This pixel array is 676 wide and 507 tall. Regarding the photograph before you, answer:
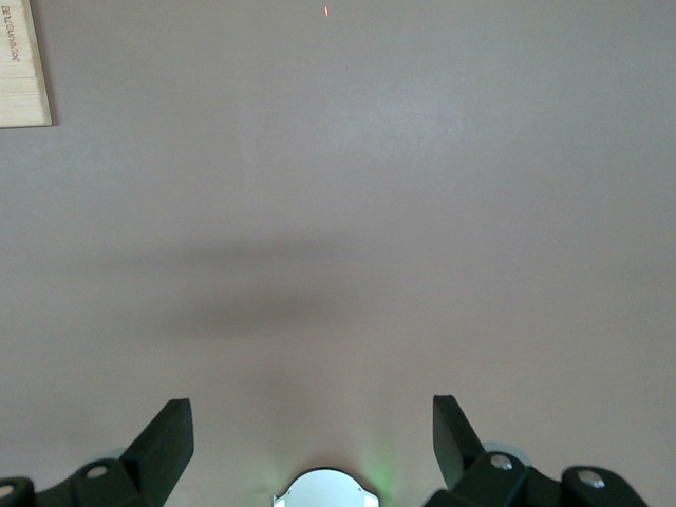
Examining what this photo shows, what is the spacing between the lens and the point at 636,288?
2.124 feet

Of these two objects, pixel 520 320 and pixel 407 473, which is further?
pixel 407 473

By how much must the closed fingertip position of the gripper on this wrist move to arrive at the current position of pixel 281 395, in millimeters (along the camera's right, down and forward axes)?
(-90, 179, 531)

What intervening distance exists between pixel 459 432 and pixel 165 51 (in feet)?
2.145

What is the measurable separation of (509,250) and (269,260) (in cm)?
37.7

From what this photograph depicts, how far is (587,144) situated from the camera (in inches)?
23.84

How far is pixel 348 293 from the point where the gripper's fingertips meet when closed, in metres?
0.494

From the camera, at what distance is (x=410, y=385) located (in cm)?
68.7

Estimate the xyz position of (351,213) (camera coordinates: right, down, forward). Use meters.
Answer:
(0.016, -0.064, 0.632)

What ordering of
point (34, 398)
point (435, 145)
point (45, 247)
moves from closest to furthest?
point (435, 145) → point (45, 247) → point (34, 398)

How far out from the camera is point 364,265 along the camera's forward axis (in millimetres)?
648

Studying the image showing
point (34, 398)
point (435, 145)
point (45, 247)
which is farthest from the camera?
point (34, 398)

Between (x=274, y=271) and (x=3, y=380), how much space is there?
51.2 centimetres

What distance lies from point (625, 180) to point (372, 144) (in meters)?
0.389

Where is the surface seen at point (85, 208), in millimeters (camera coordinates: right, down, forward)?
(-401, -73, 637)

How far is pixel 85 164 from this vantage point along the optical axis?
2.045 ft

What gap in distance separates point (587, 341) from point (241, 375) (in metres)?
0.577

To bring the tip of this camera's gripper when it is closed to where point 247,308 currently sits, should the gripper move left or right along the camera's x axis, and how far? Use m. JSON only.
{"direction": "left", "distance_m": 0.140}

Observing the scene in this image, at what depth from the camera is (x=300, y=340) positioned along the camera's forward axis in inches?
26.55

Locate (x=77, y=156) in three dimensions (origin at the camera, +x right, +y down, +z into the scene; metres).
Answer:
(-0.404, -0.151, 0.621)

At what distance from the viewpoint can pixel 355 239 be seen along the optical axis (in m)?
0.640

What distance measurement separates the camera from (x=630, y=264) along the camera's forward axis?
640 mm

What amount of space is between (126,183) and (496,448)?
756 mm

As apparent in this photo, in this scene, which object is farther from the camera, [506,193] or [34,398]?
[34,398]

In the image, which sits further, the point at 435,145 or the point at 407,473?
the point at 407,473

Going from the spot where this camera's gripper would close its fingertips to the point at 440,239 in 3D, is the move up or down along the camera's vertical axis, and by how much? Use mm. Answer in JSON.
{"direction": "up", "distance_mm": 85}

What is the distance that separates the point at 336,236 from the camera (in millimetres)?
639
